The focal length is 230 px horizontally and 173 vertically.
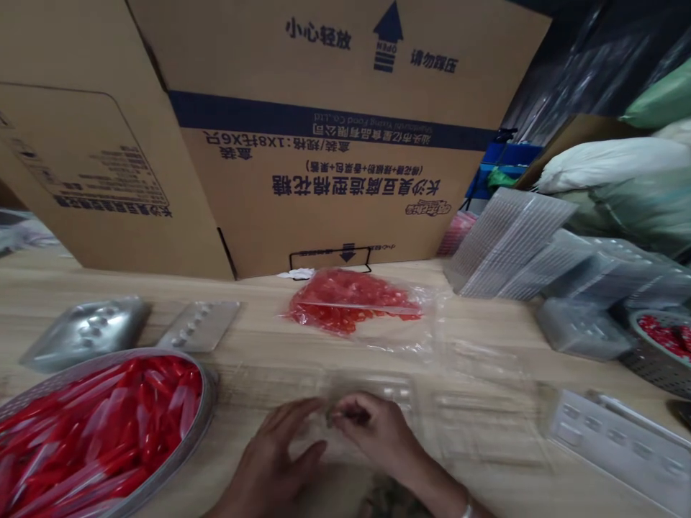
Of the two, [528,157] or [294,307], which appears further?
[528,157]

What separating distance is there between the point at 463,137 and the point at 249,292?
689 mm

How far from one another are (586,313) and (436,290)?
360mm

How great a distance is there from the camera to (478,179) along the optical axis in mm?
1461

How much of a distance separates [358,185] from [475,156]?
0.989 ft

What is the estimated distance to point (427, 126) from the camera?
1.487ft

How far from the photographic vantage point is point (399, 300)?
0.57 m

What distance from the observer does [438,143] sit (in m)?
0.49

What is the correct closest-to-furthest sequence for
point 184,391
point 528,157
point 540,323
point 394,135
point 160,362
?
point 184,391 < point 160,362 < point 394,135 < point 540,323 < point 528,157

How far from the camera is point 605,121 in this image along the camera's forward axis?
1124 millimetres

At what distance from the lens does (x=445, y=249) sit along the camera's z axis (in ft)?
2.63

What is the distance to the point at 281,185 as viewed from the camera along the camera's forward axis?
46.8cm

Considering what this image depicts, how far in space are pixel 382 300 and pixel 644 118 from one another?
140.6cm

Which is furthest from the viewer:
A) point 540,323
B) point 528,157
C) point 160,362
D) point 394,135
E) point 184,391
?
point 528,157

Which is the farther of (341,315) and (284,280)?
(284,280)

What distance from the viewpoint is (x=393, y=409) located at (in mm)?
290

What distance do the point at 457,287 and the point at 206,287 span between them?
0.69 m

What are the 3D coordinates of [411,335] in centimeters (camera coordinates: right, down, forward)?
(14.3, 22.2, 48.7)

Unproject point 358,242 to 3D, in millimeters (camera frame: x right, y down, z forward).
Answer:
(40, -62, 650)

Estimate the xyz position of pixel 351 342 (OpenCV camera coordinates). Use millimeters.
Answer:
(13, 225, 461)

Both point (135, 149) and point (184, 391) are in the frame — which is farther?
point (135, 149)

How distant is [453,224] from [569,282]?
0.37 metres

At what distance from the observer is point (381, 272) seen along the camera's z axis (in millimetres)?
703
